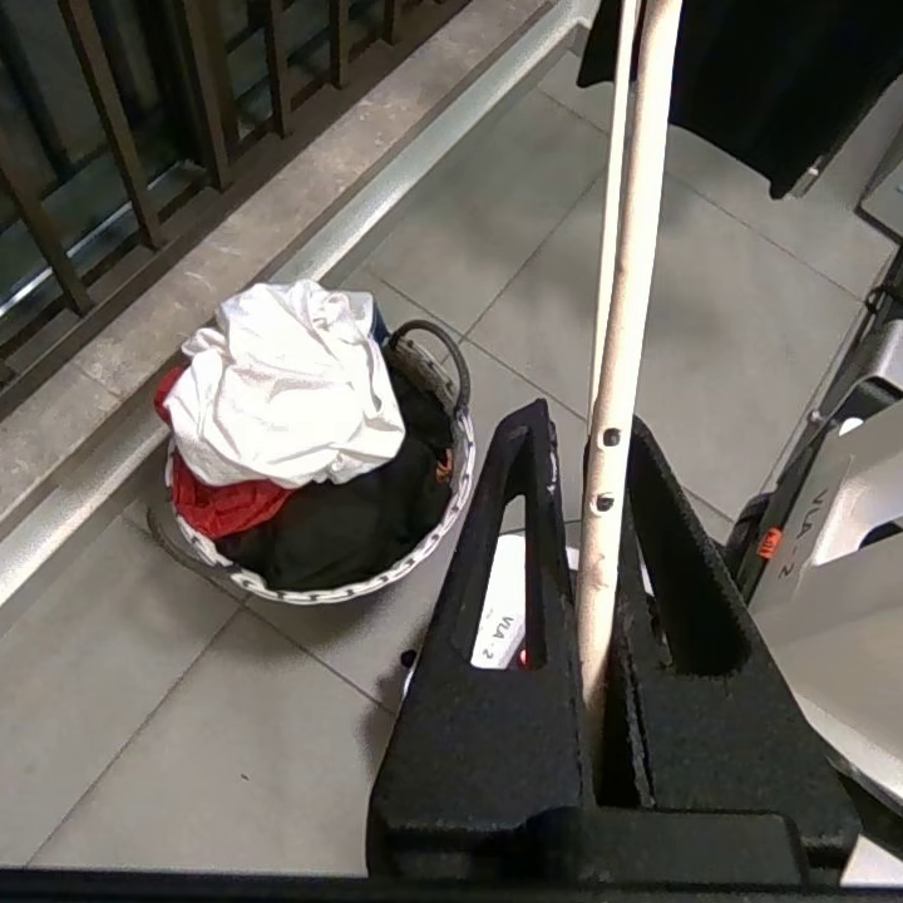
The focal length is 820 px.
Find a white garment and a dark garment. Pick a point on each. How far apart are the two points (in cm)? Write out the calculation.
White garment: pixel (280, 403), depth ~ 90.1 cm
Dark garment: pixel (788, 67), depth ~ 91.0 cm
Offset across the image ~ 68.2 cm
Depth offset = 91.0 - 90.1 = 0.9 cm
Straight-line distance = sqrt(offset across the image**2 + depth offset**2) = sqrt(68.2**2 + 0.9**2) = 68.2 cm
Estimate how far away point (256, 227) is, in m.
1.157
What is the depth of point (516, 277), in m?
1.541
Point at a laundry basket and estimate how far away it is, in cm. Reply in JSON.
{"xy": [409, 359], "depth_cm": 107.4}
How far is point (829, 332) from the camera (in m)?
1.627
